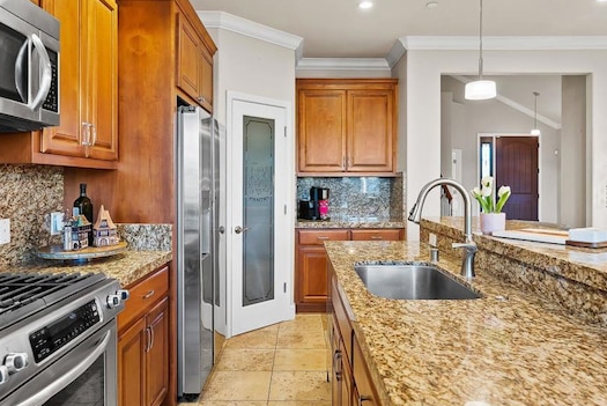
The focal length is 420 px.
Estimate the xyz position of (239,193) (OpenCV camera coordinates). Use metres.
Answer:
(-0.55, -0.08, 3.58)

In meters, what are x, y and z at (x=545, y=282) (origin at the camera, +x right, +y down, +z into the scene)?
(0.80, 0.26, 1.41)

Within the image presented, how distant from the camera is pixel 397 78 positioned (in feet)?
14.4

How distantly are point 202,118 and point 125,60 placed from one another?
1.74ft

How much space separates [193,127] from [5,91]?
1.07 metres

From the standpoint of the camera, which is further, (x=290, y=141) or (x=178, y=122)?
(x=290, y=141)

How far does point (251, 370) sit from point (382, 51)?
334 cm

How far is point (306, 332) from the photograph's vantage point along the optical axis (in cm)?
367

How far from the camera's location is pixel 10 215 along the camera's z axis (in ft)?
6.32

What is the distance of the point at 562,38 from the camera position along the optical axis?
3904 millimetres

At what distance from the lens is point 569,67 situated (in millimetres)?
3992

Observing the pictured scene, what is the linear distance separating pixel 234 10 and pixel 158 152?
64.0 inches

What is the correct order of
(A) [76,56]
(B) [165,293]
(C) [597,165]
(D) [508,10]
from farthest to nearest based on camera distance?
(C) [597,165], (D) [508,10], (B) [165,293], (A) [76,56]

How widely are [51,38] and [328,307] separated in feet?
6.12

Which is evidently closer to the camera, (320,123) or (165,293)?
(165,293)

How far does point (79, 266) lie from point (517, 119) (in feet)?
26.5

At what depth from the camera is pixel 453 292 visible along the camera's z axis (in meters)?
1.75

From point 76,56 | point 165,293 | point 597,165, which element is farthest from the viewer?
point 597,165

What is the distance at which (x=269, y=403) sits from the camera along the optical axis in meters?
2.51

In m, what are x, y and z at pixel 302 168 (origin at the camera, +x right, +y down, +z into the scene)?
(-0.01, -0.37, 4.38)

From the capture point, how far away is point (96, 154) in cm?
207

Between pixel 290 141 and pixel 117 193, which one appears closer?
pixel 117 193

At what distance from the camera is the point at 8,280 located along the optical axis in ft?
5.12
